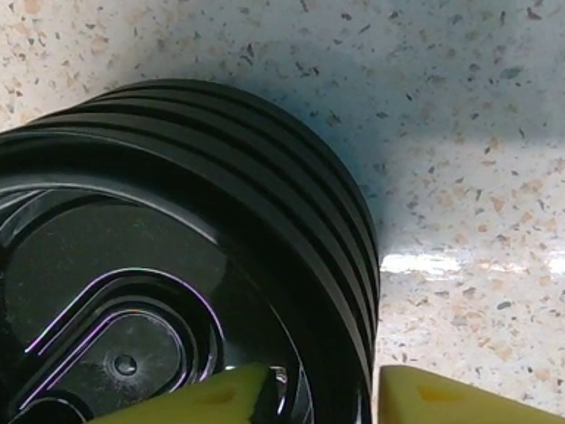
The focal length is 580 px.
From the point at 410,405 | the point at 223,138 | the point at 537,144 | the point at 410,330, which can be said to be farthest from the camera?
the point at 410,330

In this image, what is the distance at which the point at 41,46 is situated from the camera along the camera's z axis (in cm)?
15.0

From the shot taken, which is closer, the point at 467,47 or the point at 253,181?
the point at 253,181

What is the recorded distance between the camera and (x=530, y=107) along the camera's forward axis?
12.4cm

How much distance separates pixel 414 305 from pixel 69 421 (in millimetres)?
85

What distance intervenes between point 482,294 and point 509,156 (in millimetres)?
37

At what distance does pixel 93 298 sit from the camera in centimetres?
11.3

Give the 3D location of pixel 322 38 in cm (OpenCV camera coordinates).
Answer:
(0.9, -4.0, 13.1)

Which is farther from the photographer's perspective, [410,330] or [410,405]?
[410,330]

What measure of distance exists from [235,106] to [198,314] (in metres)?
0.043

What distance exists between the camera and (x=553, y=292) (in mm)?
139

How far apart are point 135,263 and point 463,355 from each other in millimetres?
91

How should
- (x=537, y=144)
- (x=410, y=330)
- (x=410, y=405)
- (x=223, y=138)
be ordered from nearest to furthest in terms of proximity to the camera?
(x=410, y=405) → (x=223, y=138) → (x=537, y=144) → (x=410, y=330)

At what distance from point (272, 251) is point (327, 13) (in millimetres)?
68

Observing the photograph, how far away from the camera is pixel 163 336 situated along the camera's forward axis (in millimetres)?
113

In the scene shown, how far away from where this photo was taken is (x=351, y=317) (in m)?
0.091

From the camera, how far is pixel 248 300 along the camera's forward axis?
4.04 inches

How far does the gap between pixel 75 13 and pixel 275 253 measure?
0.316 ft

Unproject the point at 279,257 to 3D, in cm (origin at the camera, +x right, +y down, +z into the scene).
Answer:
(0.0, 0.6, 8.4)

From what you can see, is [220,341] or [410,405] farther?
[220,341]

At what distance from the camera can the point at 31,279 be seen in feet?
0.377

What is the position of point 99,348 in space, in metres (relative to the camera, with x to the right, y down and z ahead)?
(-0.036, 0.027, 0.117)

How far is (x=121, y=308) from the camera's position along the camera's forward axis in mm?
112
